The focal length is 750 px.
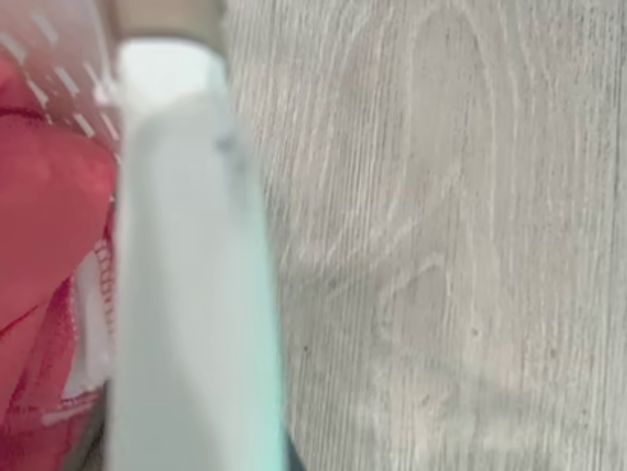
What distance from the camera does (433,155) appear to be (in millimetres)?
314

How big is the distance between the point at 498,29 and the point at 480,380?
0.465 feet

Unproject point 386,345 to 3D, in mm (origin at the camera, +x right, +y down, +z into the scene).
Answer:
(27, 42, 298)

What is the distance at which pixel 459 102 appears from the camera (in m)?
0.319

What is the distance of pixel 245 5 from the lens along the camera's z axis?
1.046 ft

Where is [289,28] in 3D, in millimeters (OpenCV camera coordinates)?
(-11, -86, 318)

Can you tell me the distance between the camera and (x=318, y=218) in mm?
304

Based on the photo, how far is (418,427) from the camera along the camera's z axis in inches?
11.52

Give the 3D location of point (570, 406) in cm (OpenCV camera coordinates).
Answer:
(9.4, 6.4, 30.0)

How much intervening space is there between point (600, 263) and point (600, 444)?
2.68 inches

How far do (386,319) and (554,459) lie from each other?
7.9cm

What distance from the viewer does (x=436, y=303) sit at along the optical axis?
30.3cm

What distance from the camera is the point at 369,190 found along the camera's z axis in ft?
1.013

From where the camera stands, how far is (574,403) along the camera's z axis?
30.1 cm

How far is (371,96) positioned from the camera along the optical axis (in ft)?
1.038

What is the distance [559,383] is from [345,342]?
0.081 metres
